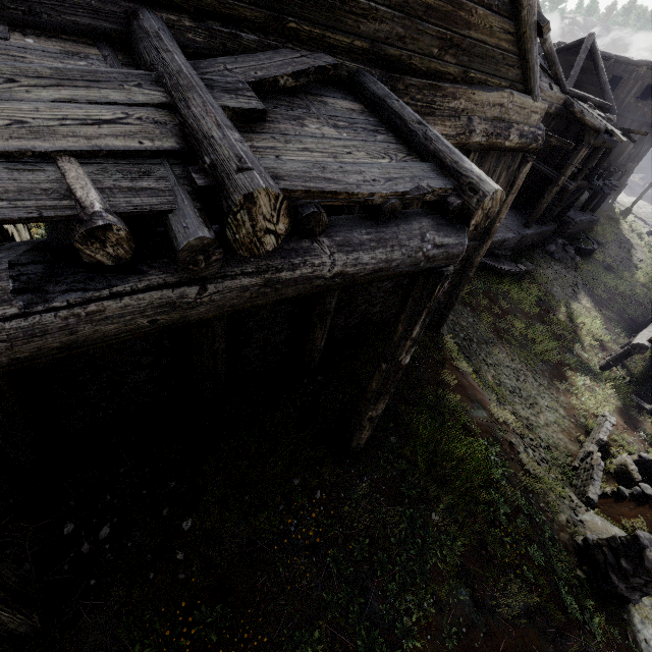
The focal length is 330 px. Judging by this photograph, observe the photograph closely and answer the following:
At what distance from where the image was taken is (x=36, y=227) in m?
8.55

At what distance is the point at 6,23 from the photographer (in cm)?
223

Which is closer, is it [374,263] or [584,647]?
[374,263]

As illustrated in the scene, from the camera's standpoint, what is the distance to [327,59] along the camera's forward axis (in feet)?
10.4

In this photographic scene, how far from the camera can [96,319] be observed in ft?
5.52

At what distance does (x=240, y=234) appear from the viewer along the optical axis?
1.91 metres

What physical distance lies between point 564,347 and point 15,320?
18.3 m

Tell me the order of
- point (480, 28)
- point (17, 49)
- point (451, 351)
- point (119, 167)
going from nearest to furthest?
1. point (119, 167)
2. point (17, 49)
3. point (480, 28)
4. point (451, 351)

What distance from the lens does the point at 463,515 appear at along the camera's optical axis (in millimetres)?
5738

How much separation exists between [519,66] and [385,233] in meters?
4.81

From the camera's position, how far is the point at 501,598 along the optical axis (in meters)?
4.99

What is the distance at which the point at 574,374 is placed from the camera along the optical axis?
45.3ft

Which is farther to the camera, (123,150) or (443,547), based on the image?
(443,547)

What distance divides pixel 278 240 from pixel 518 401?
39.9 feet

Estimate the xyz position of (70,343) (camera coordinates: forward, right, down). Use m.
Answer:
(1.68, -1.32, 0.09)

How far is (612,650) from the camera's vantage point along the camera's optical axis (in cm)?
485

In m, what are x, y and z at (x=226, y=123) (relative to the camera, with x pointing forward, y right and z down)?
(2.06, -0.63, -1.28)

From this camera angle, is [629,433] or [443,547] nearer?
[443,547]

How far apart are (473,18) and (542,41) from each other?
57.9 feet

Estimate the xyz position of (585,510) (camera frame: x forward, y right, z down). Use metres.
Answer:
(6.72, 5.35, 3.81)

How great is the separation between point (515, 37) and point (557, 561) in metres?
8.20

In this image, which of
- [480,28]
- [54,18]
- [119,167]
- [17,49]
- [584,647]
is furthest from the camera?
[584,647]

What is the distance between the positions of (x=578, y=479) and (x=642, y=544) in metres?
5.43
